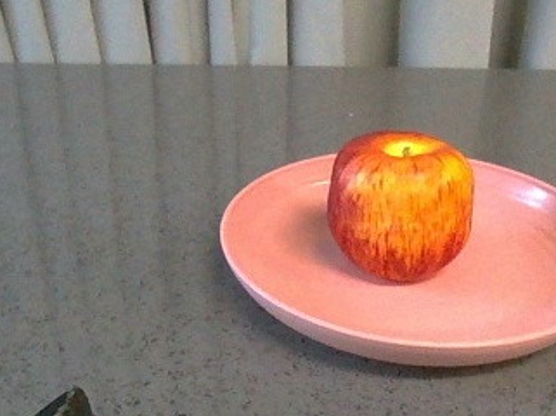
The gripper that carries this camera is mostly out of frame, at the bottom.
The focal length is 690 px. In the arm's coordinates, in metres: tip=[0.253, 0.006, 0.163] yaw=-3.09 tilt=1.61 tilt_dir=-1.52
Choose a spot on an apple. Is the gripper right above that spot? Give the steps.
Apple: pixel (400, 198)
Going straight down, the gripper lands: below the image
Error right in the image: about 0.033 m
Error up in the image: about 0.201 m
Image right, in the arm's axes = (cos(yaw), sin(yaw)) = (cos(-3.09), sin(-3.09)) = (-0.999, -0.052)
Image up, in the arm's axes = (-sin(yaw), cos(yaw)) = (0.052, -0.999)
Move = error right * image right + error up * image up = 0.033 * (-0.999, -0.052) + 0.201 * (0.052, -0.999) = (-0.023, -0.203) m
Target = tip + move = (0.253, 0.006) + (-0.023, -0.203) = (0.230, -0.197) m
Length of the move = sqrt((-0.023)^2 + (-0.203)^2) = 0.204 m
Lined up (within 0.02 m)? 0.204 >= 0.02, so no
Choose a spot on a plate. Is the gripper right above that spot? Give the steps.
Plate: pixel (536, 273)
Going straight down, the gripper lands: below the image
Error right in the image: about 0.110 m
Error up in the image: about 0.222 m
Image right, in the arm's axes = (cos(yaw), sin(yaw)) = (cos(-3.09), sin(-3.09)) = (-0.999, -0.052)
Image up, in the arm's axes = (-sin(yaw), cos(yaw)) = (0.052, -0.999)
Move = error right * image right + error up * image up = 0.110 * (-0.999, -0.052) + 0.222 * (0.052, -0.999) = (-0.098, -0.227) m
Target = tip + move = (0.253, 0.006) + (-0.098, -0.227) = (0.155, -0.221) m
Length of the move = sqrt((-0.098)^2 + (-0.227)^2) = 0.247 m
Lined up (within 0.02 m)? 0.247 >= 0.02, so no
